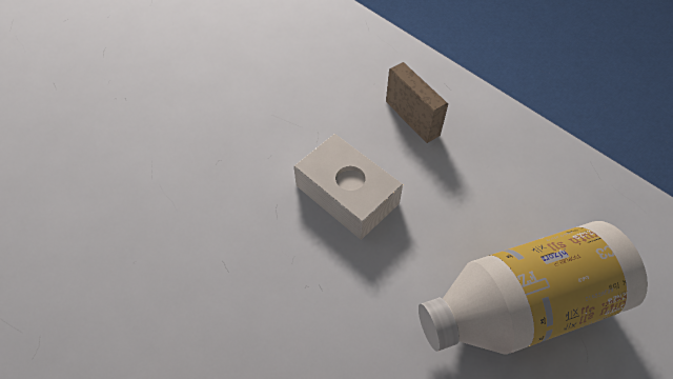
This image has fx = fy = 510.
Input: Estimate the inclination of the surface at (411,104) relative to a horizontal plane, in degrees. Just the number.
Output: 90
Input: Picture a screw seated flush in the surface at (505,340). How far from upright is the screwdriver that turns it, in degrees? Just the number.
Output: 71
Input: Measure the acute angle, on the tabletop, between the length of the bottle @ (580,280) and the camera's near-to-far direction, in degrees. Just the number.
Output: 72
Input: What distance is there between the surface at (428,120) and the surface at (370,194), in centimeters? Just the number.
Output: 9
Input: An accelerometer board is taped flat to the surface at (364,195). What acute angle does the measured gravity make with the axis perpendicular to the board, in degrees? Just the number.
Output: 0
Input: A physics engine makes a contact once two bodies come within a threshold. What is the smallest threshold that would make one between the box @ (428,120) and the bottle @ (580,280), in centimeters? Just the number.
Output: 12
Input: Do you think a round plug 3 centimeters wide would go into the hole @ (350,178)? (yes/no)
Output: No
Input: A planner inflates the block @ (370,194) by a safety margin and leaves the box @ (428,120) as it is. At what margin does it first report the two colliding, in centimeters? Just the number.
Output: 6
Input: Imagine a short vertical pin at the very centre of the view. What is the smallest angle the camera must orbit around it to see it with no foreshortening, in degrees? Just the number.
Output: 56
